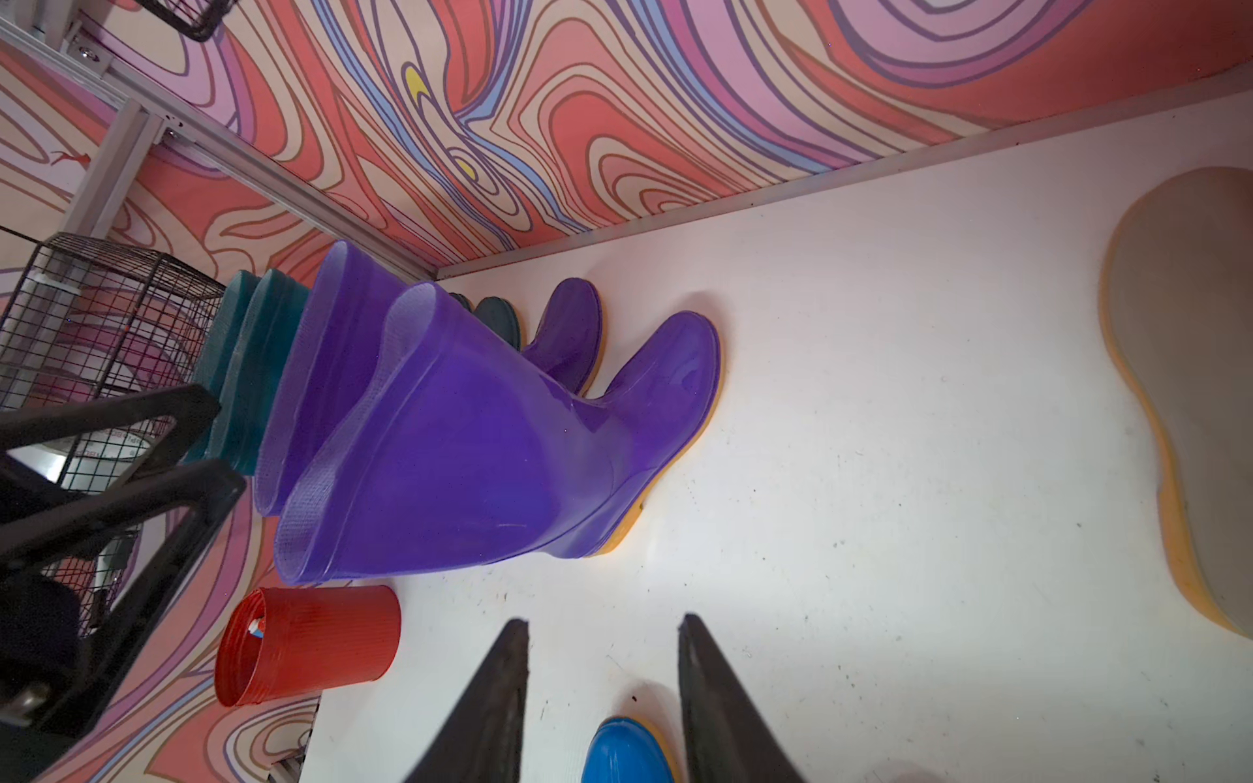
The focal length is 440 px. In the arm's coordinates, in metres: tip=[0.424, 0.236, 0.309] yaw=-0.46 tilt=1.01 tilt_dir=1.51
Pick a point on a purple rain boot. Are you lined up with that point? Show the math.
Purple rain boot: pixel (472, 466)
Spot straight below the gripper: (815, 617)
Offset right in the image: about -0.150 m
Offset up in the image: about 0.078 m
Image right, in the arm's axes = (cos(yaw), sin(yaw)) = (cos(-0.46), sin(-0.46)) = (0.896, -0.444)
Image up, in the arm's axes = (-sin(yaw), cos(yaw)) = (0.444, 0.896)
Move = offset right * image right + offset up * image up = -0.150 * (0.896, -0.444) + 0.078 * (0.444, 0.896) = (-0.100, 0.136) m
Target = tip + move = (0.424, 0.236) + (-0.100, 0.136) = (0.324, 0.372) m
Distance to move = sqrt((-0.100)^2 + 0.136^2) = 0.169 m
Lined up (within 0.02 m)? 0.169 >= 0.02, so no
